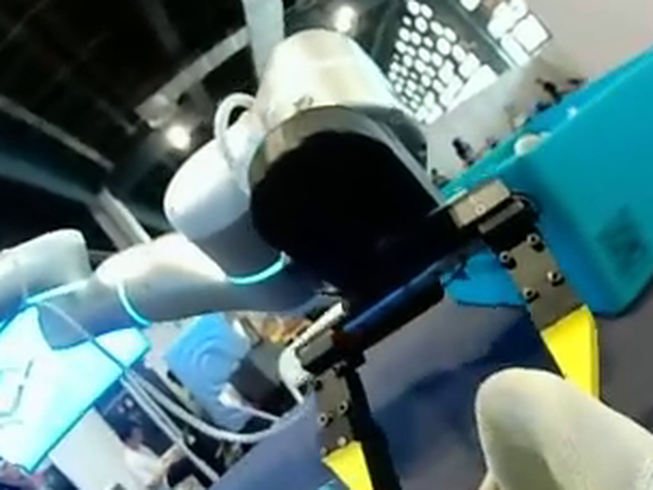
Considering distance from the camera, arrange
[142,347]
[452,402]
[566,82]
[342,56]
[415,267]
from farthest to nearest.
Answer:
[566,82]
[142,347]
[452,402]
[342,56]
[415,267]

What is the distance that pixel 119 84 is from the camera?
5.766 m

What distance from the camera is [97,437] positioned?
3.355m

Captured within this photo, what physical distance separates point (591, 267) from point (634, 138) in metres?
0.120

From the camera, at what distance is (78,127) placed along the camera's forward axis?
5.861 metres

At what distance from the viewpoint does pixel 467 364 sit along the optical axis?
0.431m

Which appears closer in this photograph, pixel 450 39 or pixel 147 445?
pixel 147 445

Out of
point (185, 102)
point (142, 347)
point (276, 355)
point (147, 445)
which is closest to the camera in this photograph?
point (142, 347)

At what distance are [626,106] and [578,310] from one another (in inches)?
10.41

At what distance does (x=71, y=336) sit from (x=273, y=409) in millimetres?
2181

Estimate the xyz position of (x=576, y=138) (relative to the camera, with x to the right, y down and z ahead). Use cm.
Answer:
(17.7, -8.8, 29.2)

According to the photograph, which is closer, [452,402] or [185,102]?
[452,402]

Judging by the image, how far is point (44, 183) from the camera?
5.447 meters

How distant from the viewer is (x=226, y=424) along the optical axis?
308.1 centimetres

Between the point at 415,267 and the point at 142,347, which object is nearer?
the point at 415,267

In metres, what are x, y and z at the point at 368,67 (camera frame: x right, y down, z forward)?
(0.026, -0.132, 0.316)

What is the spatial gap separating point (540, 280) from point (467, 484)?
17.4 cm

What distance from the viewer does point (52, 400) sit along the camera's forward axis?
1.565m

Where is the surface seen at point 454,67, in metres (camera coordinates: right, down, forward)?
(2.002, -3.101, 7.077)

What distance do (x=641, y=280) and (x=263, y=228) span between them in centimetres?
28.2

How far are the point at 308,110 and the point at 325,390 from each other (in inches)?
5.05

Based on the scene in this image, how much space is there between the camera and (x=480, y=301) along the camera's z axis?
0.534m

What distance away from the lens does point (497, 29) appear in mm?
6110
